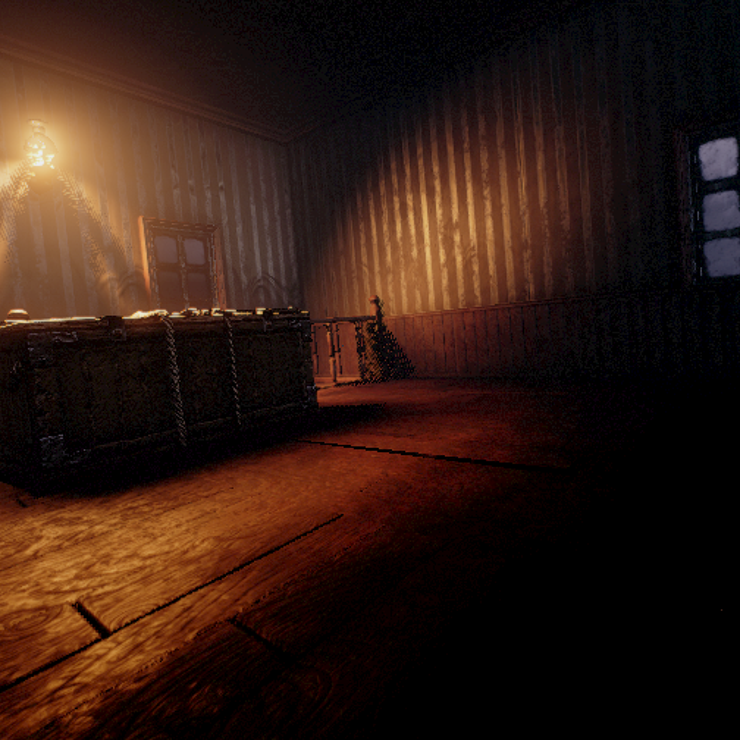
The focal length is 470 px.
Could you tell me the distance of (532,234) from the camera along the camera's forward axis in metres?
5.06

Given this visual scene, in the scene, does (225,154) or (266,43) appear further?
(225,154)

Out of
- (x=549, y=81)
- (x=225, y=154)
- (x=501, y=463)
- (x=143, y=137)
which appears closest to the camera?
(x=501, y=463)

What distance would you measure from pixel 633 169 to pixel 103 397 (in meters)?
4.86

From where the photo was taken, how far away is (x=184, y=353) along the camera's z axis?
3.37 m

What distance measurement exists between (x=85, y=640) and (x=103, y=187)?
18.8ft

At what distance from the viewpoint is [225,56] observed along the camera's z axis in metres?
5.37

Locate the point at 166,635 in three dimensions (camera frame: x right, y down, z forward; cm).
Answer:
(-48, 64, 119)

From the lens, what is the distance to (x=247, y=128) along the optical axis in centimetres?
692

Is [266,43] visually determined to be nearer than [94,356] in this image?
No

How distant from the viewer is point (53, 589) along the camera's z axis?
1.50 metres

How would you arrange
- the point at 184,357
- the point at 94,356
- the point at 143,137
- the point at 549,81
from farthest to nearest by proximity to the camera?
the point at 143,137
the point at 549,81
the point at 184,357
the point at 94,356

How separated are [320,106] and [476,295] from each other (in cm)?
367

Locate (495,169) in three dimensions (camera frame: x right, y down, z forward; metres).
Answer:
(1.46, -2.32, 5.26)

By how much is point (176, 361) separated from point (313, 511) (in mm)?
1844

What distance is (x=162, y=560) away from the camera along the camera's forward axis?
1610 millimetres

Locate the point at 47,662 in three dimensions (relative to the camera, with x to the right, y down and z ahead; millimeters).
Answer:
(-725, 662, 1146)

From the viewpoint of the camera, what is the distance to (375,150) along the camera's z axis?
638 centimetres

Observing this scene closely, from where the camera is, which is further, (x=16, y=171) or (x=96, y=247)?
(x=96, y=247)

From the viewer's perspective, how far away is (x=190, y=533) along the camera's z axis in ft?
5.92

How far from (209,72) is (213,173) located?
129cm

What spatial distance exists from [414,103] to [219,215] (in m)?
3.07

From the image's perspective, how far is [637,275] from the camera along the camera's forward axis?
4.42 metres
